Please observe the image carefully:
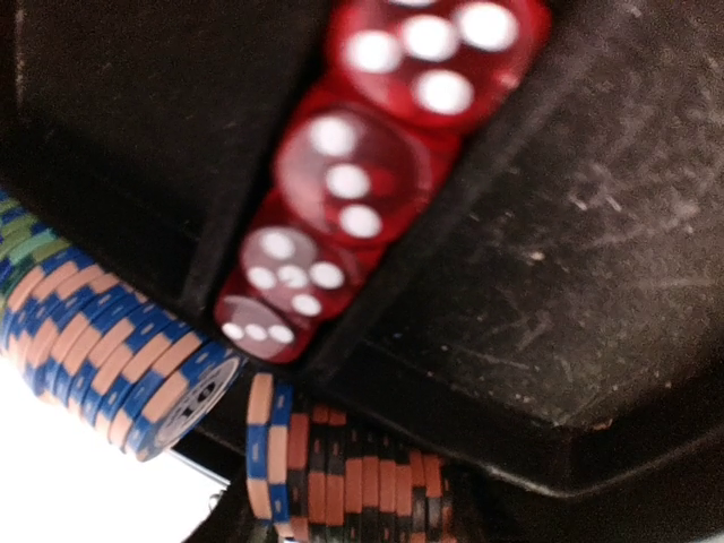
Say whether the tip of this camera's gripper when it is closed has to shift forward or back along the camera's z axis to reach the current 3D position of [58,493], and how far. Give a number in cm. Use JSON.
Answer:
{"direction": "forward", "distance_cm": 12.3}

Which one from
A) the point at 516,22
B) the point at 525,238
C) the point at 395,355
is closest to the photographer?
the point at 516,22

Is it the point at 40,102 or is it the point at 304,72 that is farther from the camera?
the point at 40,102

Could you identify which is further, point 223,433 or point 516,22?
point 223,433

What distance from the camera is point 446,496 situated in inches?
2.63

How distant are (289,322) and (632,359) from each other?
0.211 feet

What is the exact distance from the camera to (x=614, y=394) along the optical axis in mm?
68

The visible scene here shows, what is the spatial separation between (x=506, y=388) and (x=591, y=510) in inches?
1.68

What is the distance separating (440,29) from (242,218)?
0.04 meters

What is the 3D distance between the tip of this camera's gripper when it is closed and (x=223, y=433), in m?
0.04

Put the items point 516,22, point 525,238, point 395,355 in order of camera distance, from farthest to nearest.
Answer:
point 395,355, point 525,238, point 516,22

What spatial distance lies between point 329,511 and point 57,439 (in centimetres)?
28.1

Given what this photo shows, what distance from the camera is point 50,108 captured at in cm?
6.1

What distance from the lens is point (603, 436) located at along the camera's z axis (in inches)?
2.91

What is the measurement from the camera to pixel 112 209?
2.63 inches

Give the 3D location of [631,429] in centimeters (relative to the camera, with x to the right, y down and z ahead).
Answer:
(6.2, 3.7, 6.7)

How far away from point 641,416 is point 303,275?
0.262 ft

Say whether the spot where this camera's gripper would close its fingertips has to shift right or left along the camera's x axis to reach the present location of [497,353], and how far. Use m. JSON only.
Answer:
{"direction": "right", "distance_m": 0.026}

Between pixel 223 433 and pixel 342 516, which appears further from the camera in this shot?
pixel 223 433

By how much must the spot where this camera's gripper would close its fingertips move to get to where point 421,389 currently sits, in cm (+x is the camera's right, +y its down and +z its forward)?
(1.2, -2.7, -1.9)

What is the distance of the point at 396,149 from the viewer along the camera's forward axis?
0.04 meters

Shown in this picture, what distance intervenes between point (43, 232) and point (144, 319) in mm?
30

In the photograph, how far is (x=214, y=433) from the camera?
0.308 ft

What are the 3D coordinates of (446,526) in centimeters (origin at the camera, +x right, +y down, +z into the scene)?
(1.7, 5.0, 6.1)

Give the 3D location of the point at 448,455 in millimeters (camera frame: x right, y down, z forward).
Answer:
(18, 38, 70)

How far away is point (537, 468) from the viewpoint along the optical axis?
0.07 meters

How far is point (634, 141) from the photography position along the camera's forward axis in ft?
0.13
